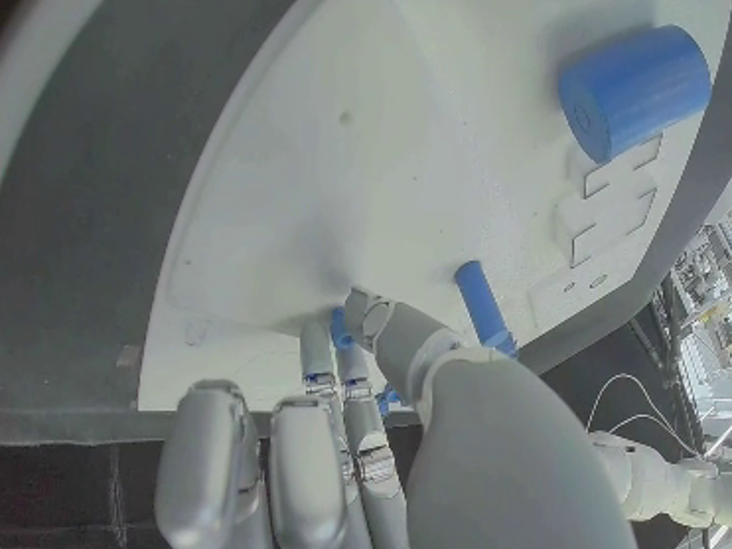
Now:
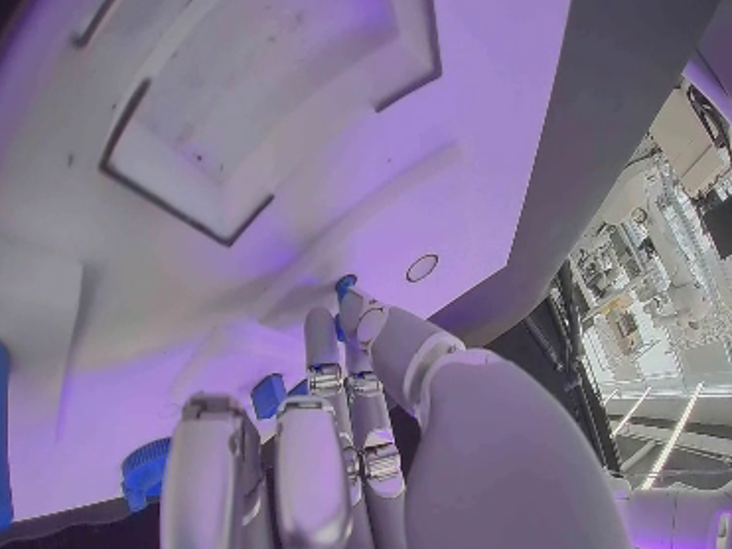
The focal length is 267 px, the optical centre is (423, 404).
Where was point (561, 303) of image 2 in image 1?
[662, 306]
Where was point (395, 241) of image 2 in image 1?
[590, 267]
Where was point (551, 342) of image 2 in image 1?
[653, 343]
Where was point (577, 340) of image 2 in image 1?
[675, 342]
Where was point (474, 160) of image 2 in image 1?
[630, 230]
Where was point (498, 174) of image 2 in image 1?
[638, 234]
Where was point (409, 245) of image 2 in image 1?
[593, 269]
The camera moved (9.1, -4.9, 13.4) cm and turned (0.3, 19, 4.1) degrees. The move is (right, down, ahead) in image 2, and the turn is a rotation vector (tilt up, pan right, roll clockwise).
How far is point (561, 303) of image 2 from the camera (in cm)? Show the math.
Same point in image 1: (662, 306)
Lens distortion: too large to triangulate
Estimated depth ≈ 63.0 cm
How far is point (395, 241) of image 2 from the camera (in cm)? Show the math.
Same point in image 1: (590, 267)
Lens distortion: too large to triangulate
Estimated depth ≈ 12.8 cm
